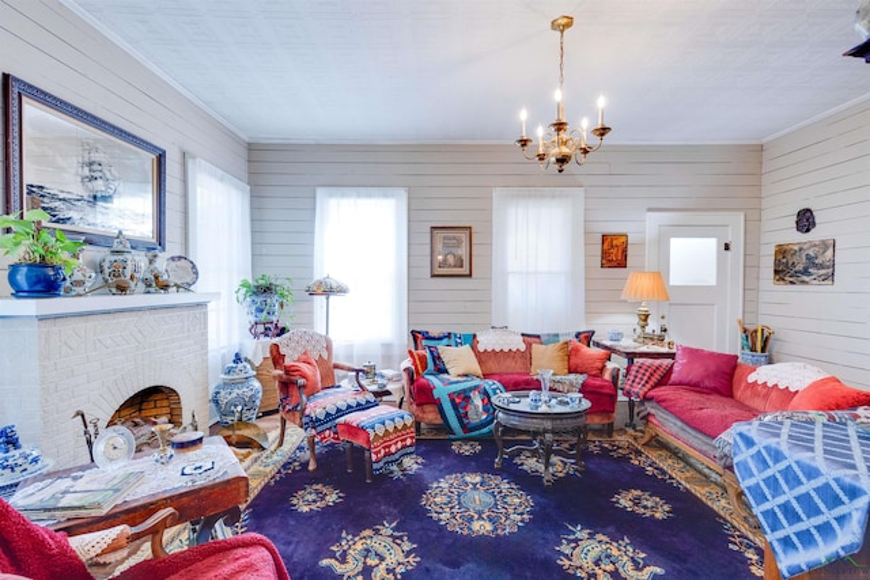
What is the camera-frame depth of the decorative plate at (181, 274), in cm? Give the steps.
Edges: (181, 255), (182, 287)
True size across the line of sight ≈ 26.7 cm
Apparent size = √((182 - 181)² + (287 - 255)²) = 32 px
Focal length ≈ 410 px
Depth = focal length · true size / apparent size = 410 · 26.7 / 32 = 342.1 cm
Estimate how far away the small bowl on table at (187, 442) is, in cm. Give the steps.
Edges: (170, 444), (204, 438)
True size across the line of sight ≈ 15.2 cm
Apparent size = √((204 - 170)² + (444 - 438)²) = 35 px
Depth = focal length · true size / apparent size = 410 · 15.2 / 35 = 178.1 cm
